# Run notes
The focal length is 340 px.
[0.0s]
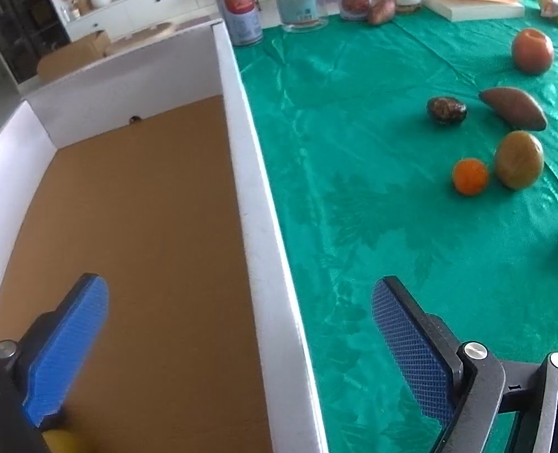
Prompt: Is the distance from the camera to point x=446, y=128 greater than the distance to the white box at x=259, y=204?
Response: Yes.

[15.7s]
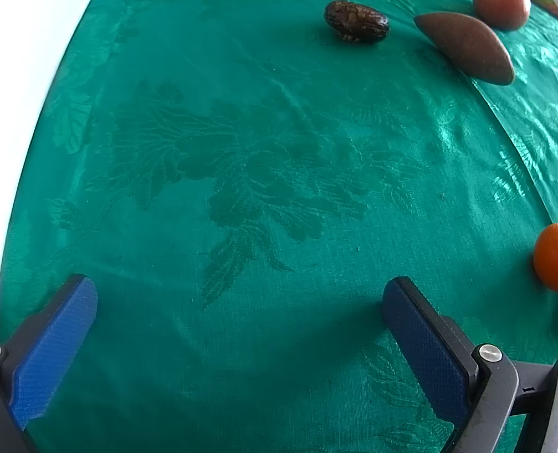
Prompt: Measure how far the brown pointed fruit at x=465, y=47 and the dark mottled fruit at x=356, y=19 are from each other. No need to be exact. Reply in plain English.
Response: In the real scene, the brown pointed fruit at x=465, y=47 and the dark mottled fruit at x=356, y=19 are separated by 79 mm, point to point.

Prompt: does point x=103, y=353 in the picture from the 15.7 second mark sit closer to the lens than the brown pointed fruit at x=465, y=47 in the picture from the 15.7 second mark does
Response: Yes.

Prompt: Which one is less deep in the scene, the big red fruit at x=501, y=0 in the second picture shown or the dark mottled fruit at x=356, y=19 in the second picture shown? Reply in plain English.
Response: Checking the big red fruit at x=501, y=0 in the second picture shown against the dark mottled fruit at x=356, y=19 in the second picture shown, the one with less depth is the dark mottled fruit.

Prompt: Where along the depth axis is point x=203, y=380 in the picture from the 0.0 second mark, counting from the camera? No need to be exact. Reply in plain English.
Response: Point x=203, y=380 in the picture from the 0.0 second mark is at a depth of 203 mm.

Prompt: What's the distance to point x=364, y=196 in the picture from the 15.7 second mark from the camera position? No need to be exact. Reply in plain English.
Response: From where the picture was taken, point x=364, y=196 in the picture from the 15.7 second mark is about 142 mm away.

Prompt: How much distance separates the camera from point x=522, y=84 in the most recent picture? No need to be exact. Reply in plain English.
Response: From the look of it, point x=522, y=84 in the most recent picture is 213 mm from the camera.

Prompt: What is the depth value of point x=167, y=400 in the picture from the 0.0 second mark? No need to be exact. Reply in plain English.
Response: Point x=167, y=400 in the picture from the 0.0 second mark appears at a camera distance of 196 mm.

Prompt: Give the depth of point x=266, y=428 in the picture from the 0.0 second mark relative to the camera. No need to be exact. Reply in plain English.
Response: The range from the camera to point x=266, y=428 in the picture from the 0.0 second mark is 178 mm.

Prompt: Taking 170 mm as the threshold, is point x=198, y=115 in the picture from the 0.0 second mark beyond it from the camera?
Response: Yes.

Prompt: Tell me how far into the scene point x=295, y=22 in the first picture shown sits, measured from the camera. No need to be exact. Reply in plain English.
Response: In camera coordinates, point x=295, y=22 in the first picture shown has a depth of 521 mm.

